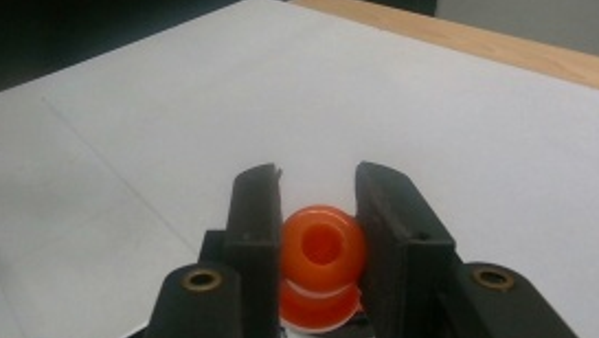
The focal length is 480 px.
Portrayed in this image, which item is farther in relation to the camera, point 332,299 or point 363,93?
point 363,93

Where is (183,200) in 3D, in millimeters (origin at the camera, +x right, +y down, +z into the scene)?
(-73, 20, 296)

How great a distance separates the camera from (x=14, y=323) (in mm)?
231

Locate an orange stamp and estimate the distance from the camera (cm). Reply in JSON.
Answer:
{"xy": [321, 266], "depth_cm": 9.2}

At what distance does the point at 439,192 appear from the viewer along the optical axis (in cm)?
28.5

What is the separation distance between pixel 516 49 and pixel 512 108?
14.1 cm

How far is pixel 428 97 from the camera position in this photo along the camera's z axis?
1.213ft

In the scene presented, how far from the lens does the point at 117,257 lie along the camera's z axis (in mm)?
262

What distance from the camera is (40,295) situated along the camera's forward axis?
244mm

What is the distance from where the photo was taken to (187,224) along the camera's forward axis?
10.99 inches

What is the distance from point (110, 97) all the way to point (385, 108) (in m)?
0.237

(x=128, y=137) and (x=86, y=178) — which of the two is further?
(x=128, y=137)

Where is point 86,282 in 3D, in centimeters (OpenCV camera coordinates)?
(-11.4, 6.1, 24.9)

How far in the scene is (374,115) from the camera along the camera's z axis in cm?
35.6

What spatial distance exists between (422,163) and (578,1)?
1404mm

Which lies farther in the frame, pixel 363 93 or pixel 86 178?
pixel 363 93

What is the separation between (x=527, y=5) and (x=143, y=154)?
4.931 feet

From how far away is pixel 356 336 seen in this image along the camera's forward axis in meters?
0.207
